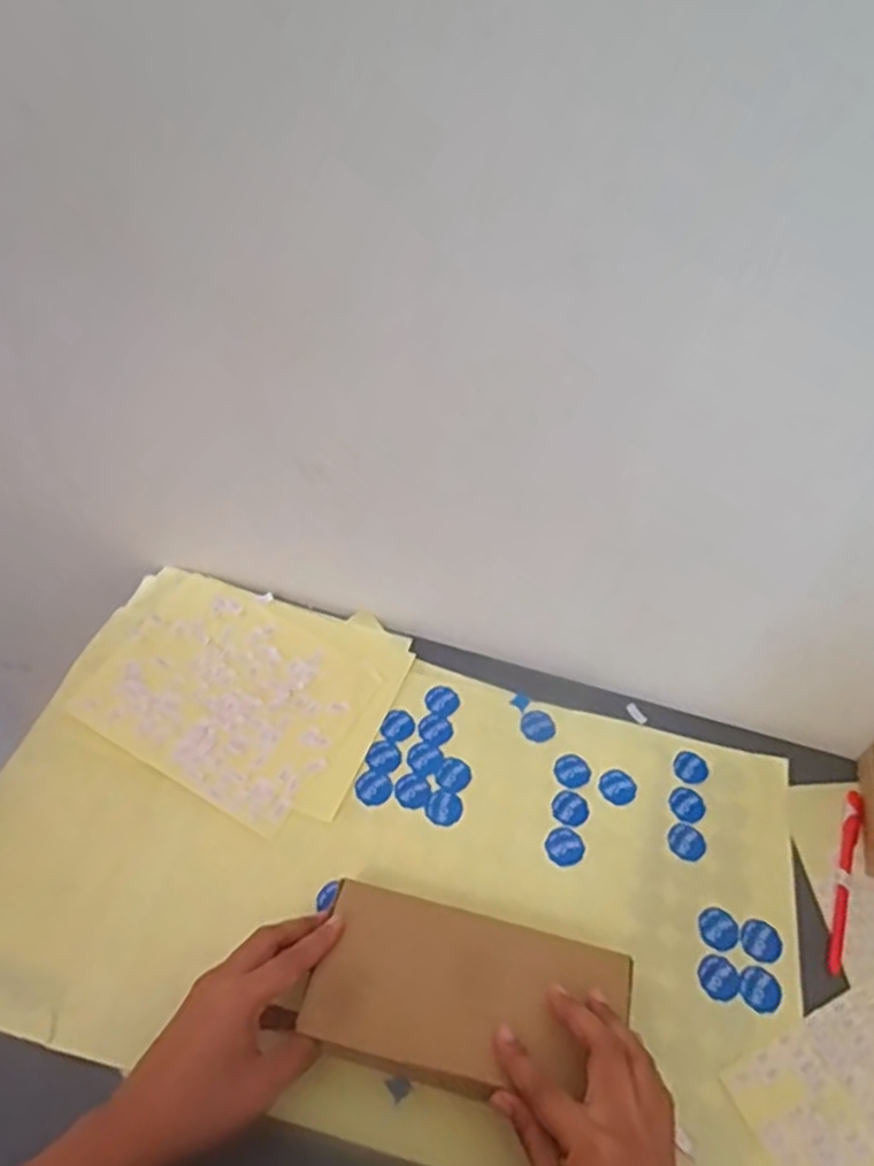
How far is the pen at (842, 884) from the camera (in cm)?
56.2
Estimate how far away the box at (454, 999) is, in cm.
47.5
